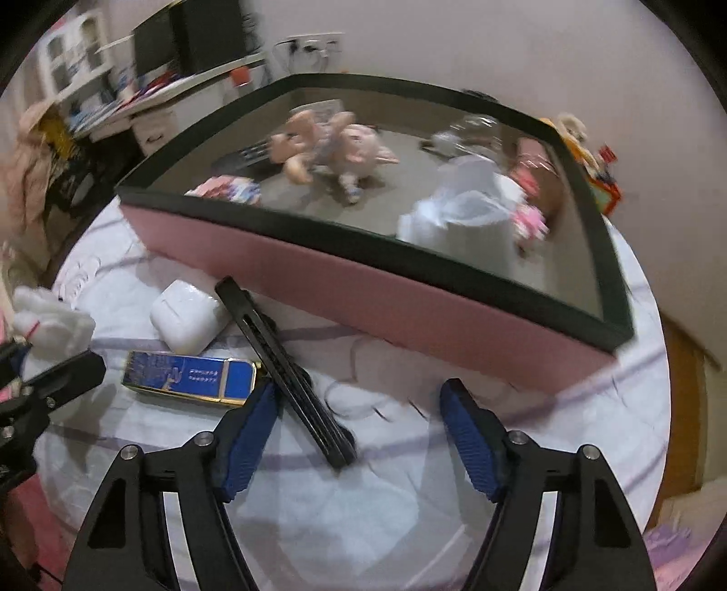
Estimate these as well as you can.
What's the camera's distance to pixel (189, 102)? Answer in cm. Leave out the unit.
62.0
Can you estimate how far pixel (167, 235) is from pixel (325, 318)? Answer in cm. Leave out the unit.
10.4
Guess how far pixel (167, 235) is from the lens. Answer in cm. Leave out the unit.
12.9
